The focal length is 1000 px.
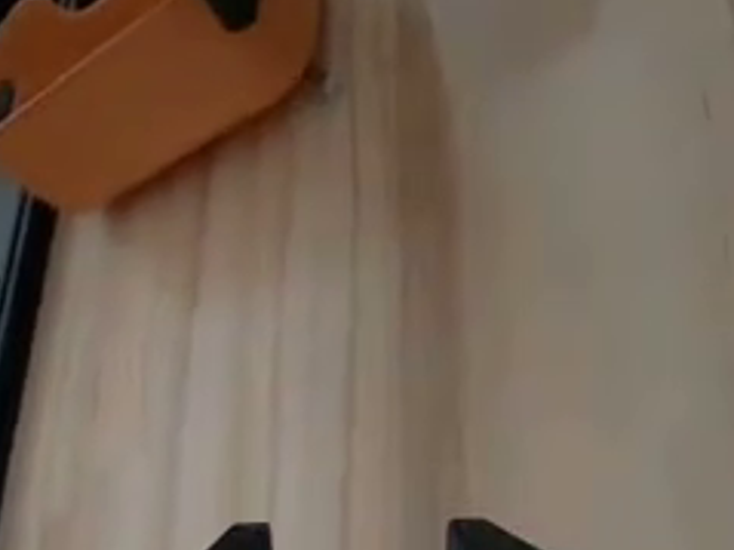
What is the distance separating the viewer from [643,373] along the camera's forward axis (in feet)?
1.071

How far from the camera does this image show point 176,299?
1.624 ft

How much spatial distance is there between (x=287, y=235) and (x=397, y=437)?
0.134 meters

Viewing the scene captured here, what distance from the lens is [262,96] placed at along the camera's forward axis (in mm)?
496

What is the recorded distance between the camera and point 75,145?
516 millimetres

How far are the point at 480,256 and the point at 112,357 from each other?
21.3cm

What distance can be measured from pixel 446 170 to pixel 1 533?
0.946ft

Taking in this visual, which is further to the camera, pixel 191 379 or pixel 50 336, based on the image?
pixel 50 336

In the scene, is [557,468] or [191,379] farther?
[191,379]

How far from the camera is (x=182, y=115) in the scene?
19.85 inches

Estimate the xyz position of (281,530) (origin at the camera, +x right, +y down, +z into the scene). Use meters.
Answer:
(-0.034, 0.099, 0.379)

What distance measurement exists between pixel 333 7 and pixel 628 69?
0.191 meters

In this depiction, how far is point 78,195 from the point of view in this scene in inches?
21.50

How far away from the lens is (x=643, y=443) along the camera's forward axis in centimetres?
31.4

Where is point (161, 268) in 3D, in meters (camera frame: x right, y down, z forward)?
(-0.108, -0.003, 0.514)

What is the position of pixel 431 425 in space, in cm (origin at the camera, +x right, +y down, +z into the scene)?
(2.3, 5.5, 36.3)

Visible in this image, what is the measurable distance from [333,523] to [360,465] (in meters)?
0.024

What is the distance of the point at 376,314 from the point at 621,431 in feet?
0.397

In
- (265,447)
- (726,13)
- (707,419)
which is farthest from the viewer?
(265,447)

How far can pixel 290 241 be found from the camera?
463mm

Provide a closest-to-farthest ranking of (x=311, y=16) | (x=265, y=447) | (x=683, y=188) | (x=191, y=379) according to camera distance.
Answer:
(x=683, y=188) < (x=265, y=447) < (x=191, y=379) < (x=311, y=16)

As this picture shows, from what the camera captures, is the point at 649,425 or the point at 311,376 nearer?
the point at 649,425

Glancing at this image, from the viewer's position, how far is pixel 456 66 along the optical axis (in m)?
0.453
